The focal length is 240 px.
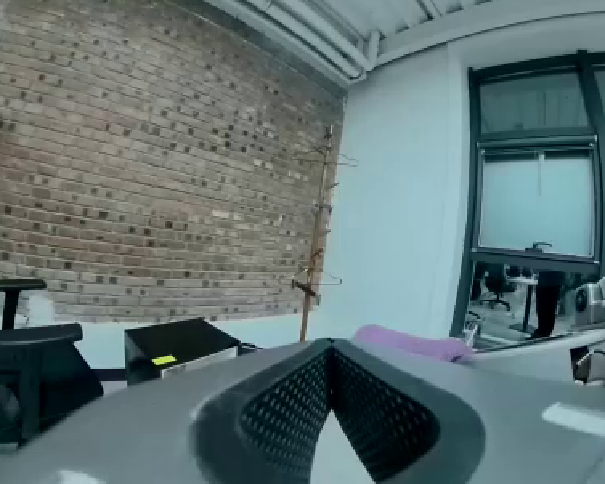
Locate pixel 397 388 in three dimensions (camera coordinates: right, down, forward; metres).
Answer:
(0.029, 0.048, 0.068)

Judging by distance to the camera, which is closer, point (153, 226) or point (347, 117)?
point (153, 226)

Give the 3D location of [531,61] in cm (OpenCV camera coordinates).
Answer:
(174.3, -138.7, 108.3)

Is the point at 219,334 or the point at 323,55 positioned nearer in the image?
the point at 219,334

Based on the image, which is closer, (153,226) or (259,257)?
(153,226)

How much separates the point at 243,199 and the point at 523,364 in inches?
65.82

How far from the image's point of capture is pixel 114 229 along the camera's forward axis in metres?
1.171

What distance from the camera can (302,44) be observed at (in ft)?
5.018

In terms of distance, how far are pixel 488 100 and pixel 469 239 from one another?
3.861 feet

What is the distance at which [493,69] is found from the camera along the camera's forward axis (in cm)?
131.8

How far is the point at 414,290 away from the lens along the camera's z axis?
1499 mm

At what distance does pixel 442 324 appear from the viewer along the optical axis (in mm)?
1367

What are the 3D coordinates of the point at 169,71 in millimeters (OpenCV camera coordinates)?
(-830, -1006, 1184)

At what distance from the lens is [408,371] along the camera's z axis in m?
0.078

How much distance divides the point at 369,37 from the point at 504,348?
2473mm

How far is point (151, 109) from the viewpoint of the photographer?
3.867 ft

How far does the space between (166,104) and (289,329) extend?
185.3 cm

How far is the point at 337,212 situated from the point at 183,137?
1.344 m

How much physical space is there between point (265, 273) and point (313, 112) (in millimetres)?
1394

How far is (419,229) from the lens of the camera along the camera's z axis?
4.938ft

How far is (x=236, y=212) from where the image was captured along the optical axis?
1624 millimetres

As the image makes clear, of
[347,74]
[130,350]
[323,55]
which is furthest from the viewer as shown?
[347,74]

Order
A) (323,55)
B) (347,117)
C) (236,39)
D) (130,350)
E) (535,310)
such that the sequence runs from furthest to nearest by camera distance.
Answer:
(347,117) → (323,55) → (236,39) → (535,310) → (130,350)
